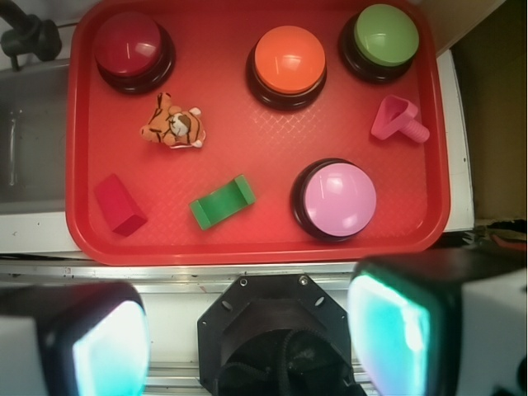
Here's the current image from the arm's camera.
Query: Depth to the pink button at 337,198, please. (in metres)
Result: Approximately 0.266m.
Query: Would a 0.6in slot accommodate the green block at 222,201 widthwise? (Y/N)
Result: N.
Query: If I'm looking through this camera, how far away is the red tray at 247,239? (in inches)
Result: Approximately 11.5in.
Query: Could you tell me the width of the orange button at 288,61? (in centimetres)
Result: Approximately 7.1cm.
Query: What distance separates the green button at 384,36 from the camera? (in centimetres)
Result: Approximately 27.7cm.
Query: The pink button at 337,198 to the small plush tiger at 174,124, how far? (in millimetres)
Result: Approximately 173mm.
